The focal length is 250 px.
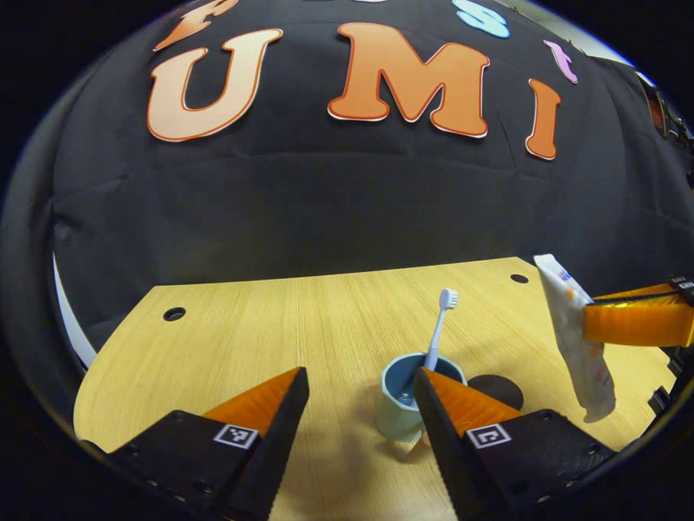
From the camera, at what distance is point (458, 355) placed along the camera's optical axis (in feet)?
1.07

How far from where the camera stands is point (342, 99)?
0.40 meters

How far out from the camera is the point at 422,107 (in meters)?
0.42

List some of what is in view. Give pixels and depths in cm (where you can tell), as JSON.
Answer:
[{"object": "cup", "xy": [408, 403]}, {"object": "coaster", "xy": [496, 389], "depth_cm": 24.4}]

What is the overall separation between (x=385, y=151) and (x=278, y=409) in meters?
0.53

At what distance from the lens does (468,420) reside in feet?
0.24

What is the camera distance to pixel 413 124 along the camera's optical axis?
17.86 inches

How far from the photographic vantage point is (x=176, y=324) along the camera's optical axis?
0.40m

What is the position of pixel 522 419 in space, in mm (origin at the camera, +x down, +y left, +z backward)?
(69, -67, -56)

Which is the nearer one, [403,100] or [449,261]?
[403,100]

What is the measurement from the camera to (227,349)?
0.35 m

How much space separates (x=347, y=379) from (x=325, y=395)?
43 mm

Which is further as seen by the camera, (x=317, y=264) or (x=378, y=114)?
(x=317, y=264)

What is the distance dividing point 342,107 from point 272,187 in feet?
0.79

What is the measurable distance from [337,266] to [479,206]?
1.383 feet

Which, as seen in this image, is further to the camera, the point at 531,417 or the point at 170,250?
the point at 170,250

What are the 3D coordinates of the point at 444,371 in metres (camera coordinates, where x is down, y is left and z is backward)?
(0.132, -0.100, -0.218)

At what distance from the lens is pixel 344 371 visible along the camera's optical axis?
318 mm
